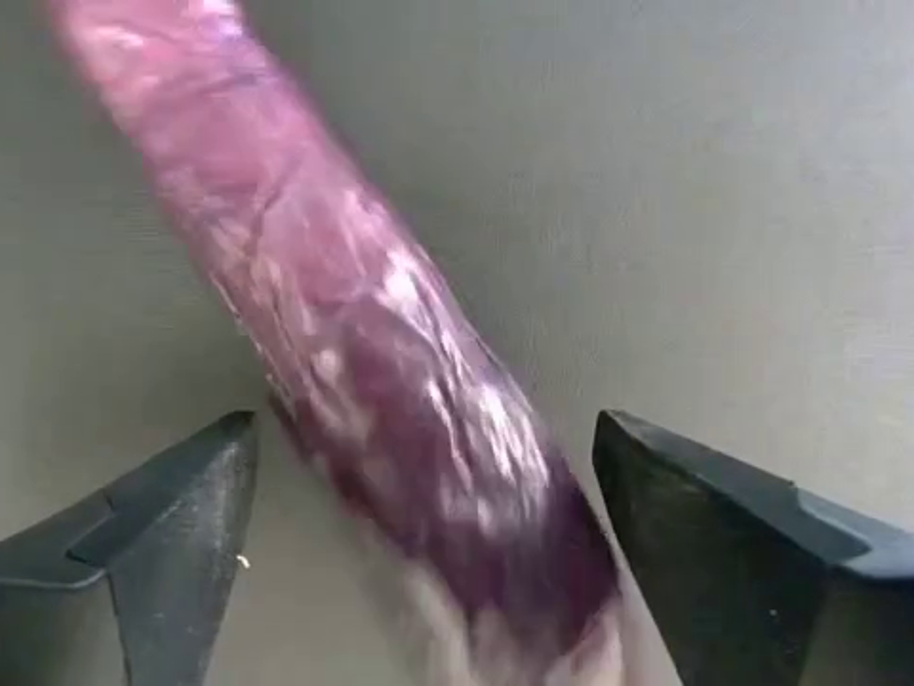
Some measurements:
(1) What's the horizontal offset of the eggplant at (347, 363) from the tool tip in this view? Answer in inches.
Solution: left by 0.6
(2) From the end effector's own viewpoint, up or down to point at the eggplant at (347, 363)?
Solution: up
